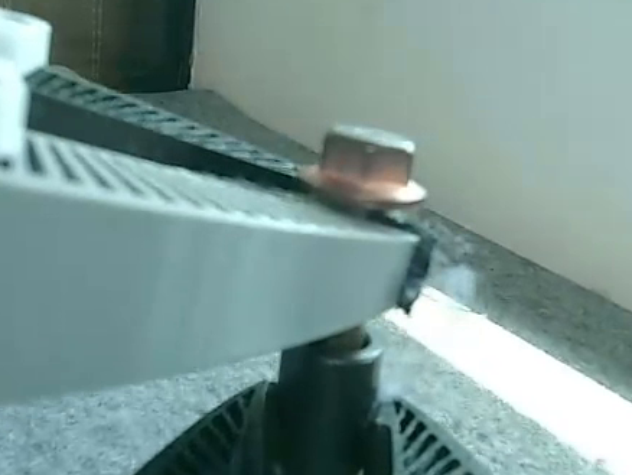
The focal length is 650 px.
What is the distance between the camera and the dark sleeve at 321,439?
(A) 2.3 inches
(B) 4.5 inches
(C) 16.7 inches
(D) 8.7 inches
(B)
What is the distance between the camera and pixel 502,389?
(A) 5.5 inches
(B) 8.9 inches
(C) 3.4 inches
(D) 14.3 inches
(D)
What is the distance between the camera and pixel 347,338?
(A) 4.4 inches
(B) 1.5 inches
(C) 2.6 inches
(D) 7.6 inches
(A)
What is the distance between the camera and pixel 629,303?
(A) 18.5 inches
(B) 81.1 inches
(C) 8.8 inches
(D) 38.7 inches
(A)
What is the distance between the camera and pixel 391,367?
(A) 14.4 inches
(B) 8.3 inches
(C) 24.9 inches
(A)
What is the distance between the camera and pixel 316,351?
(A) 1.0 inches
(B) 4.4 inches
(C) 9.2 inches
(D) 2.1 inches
(B)
